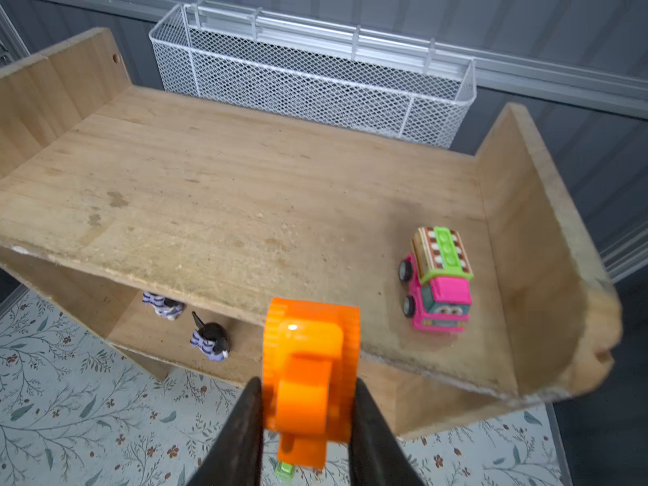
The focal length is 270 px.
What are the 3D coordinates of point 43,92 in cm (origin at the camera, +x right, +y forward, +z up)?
(-23.3, 20.8, 11.7)

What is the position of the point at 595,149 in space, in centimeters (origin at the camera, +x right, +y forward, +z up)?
(38.9, 41.6, 12.7)

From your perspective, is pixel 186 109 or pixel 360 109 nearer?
pixel 186 109

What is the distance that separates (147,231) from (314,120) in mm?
234

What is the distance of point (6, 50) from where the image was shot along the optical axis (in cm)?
48.0

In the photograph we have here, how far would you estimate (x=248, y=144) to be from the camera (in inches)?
9.70

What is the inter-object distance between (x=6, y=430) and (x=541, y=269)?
0.765 m

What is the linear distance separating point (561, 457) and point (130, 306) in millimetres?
776

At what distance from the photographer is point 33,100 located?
0.202 metres

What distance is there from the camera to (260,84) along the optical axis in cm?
31.7

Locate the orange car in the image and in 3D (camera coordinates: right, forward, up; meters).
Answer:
(309,370), at (-0.004, 0.071, -0.031)

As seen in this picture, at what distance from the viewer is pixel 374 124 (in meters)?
0.322

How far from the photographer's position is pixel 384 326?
0.533ft

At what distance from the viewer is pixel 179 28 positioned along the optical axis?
1.200ft

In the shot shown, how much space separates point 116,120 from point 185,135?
7.3cm

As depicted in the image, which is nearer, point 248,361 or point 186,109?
point 186,109

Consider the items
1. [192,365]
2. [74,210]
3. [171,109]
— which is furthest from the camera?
[192,365]

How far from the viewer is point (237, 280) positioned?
6.61 inches
